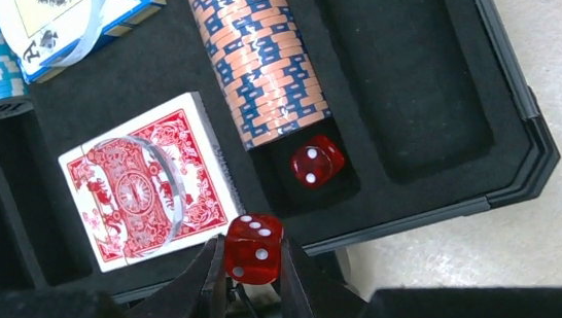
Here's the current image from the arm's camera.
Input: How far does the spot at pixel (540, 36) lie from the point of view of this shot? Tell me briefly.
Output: The range from the camera to the spot at pixel (540, 36) is 194 millimetres.
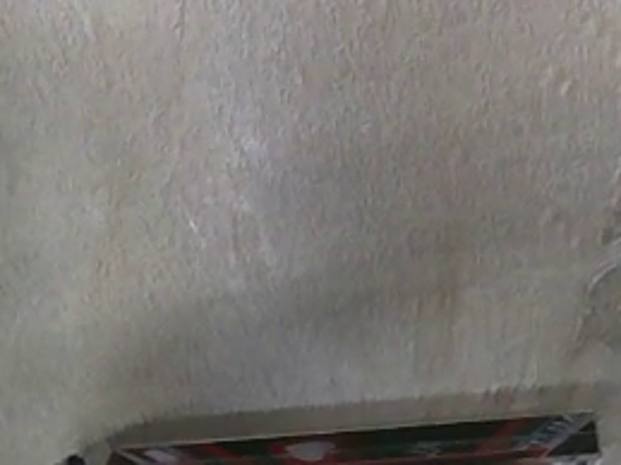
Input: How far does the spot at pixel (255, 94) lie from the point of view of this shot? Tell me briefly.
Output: The range from the camera to the spot at pixel (255, 94) is 127 millimetres.
